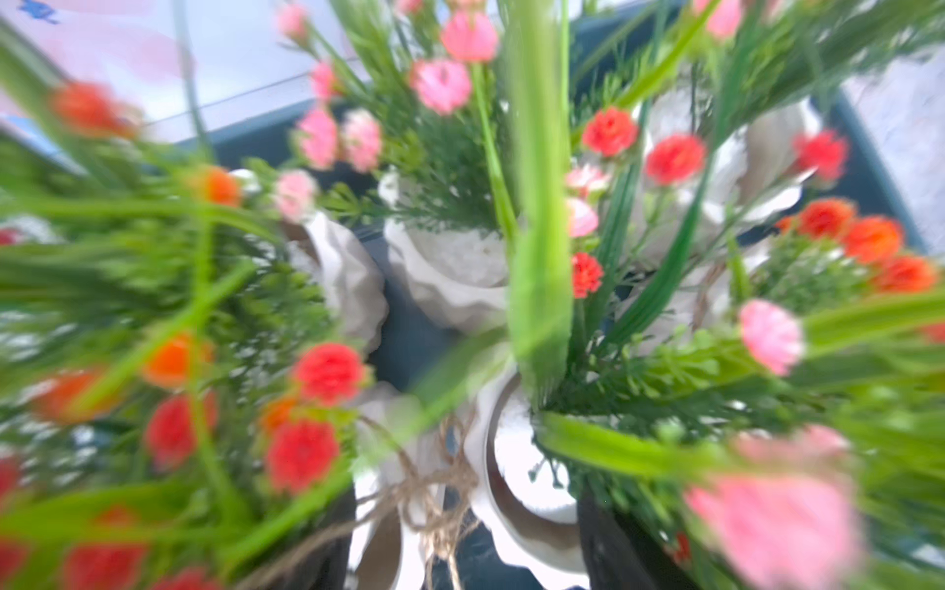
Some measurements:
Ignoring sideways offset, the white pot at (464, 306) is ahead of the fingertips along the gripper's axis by 0.056 m.
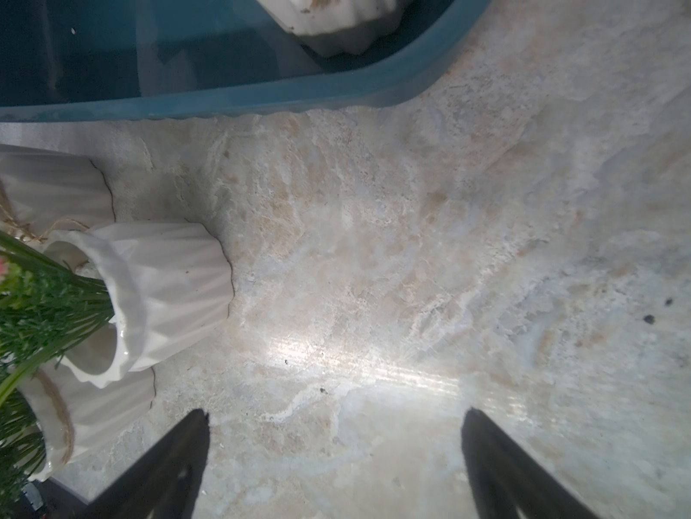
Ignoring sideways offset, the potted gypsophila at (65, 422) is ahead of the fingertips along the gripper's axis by 0.080 m.
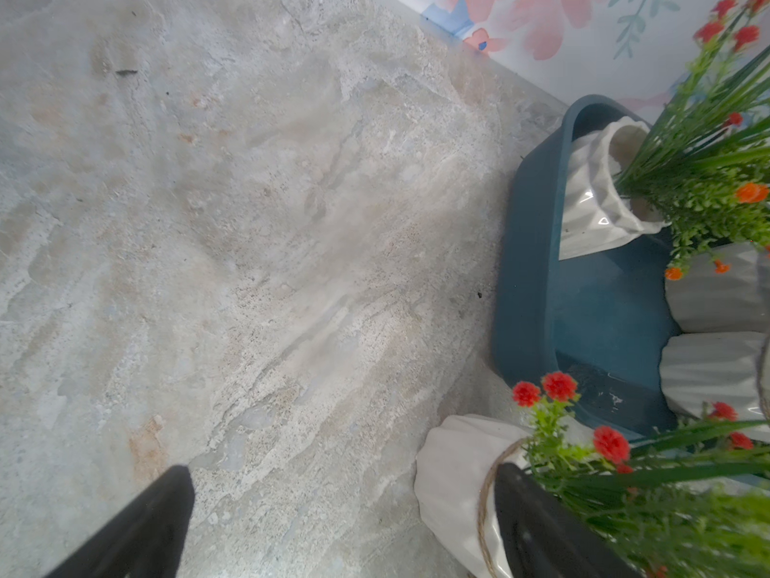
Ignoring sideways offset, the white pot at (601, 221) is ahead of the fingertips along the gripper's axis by 0.183 m.
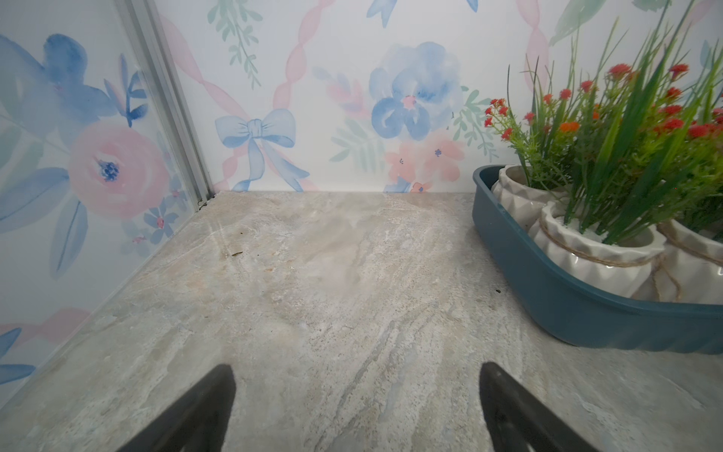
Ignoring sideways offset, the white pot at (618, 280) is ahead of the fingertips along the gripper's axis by 0.103 m.
